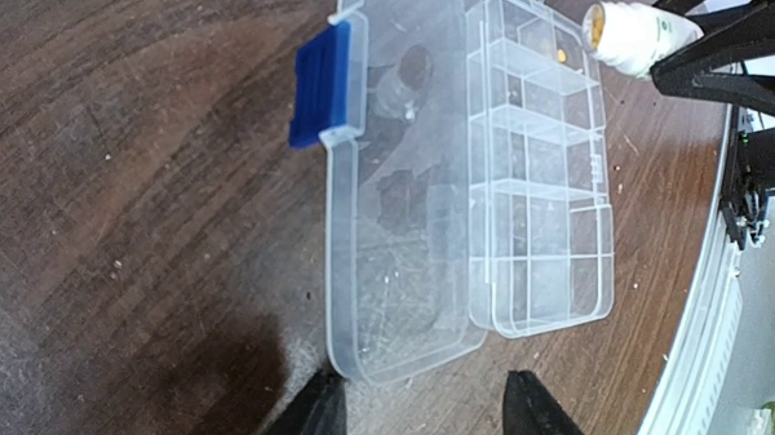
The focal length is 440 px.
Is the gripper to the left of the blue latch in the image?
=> no
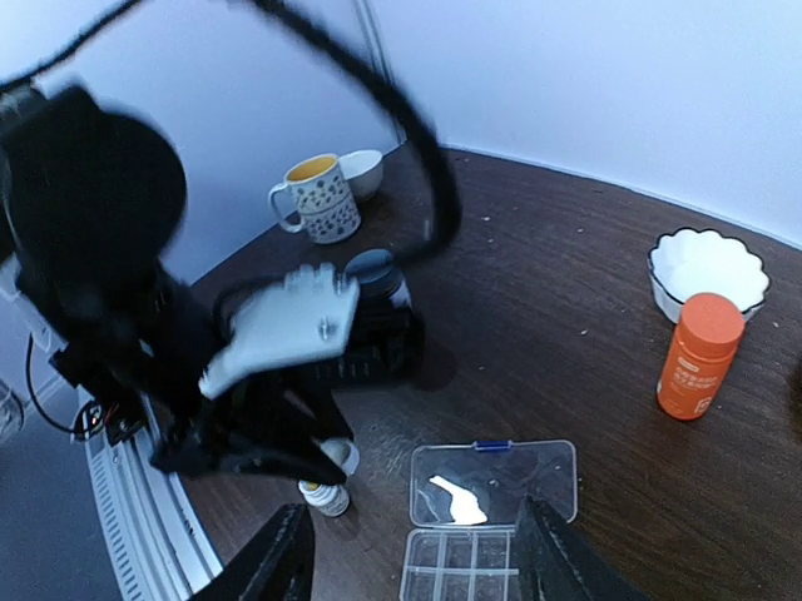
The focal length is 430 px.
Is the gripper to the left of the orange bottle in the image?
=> yes
